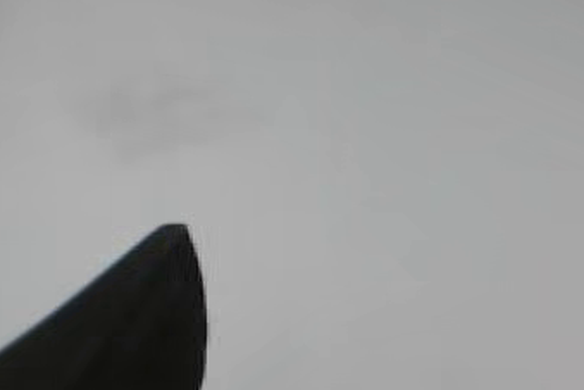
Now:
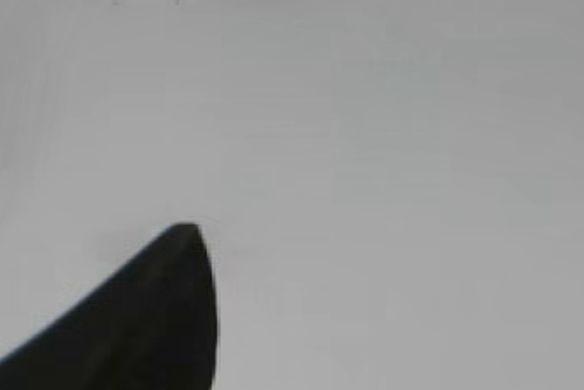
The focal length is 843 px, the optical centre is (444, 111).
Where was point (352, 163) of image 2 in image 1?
[371, 3]
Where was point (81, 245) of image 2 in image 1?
[70, 90]
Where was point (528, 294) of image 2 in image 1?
[562, 164]
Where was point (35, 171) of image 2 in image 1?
out of view
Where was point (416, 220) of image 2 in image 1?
[442, 74]
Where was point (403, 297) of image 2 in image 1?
[426, 163]
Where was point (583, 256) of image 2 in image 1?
out of view
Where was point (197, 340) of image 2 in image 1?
on the gripper
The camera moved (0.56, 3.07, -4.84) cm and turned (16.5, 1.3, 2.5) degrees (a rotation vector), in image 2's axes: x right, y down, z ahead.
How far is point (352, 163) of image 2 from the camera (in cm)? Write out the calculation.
Match in image 1: (371, 3)
Lens distortion: small
Corrected for the turn = (371, 3) rotated by (-16.5, -1.3, -2.5) degrees = (352, 251)
Disparity in y = 251 - 163 = 88 px
Pixels from centre = 251 - 111 = 140 px
Depth = (focal length * move down - pixels from centre * move ahead) / disparity = (843 * 3.07 - 140 * (-4.84)) / 88 = (2588.01 - (-677.6)) / 88 = 3265.61 / 88 = 37.1 cm
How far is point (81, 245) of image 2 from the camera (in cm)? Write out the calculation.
Match in image 1: (70, 90)
Lens distortion: small
Corrected for the turn = (70, 90) rotated by (-16.5, -1.3, -2.5) degrees = (37, 357)
Disparity in y = 357 - 245 = 112 px
Pixels from centre = 357 - 111 = 246 px
Depth = (focal length * move down - pixels from centre * move ahead) / disparity = (843 * 3.07 - 246 * (-4.84)) / 112 = (2588.01 - (-1190.64)) / 112 = 3778.65 / 112 = 33.7 cm
